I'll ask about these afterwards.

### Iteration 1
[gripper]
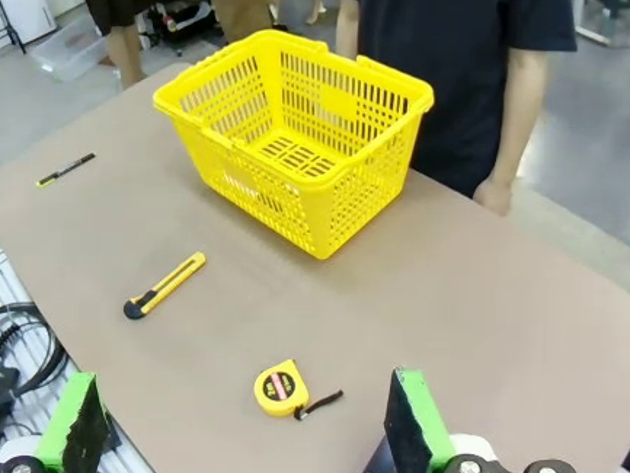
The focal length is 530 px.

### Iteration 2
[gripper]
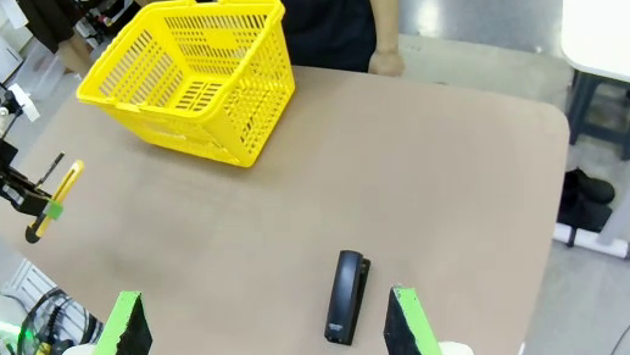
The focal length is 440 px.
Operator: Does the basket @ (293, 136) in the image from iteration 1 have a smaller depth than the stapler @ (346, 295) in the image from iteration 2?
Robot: no
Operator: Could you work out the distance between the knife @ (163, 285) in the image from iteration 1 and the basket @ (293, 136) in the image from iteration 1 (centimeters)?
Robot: 37.0
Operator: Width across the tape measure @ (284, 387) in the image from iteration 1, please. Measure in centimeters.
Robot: 5.8
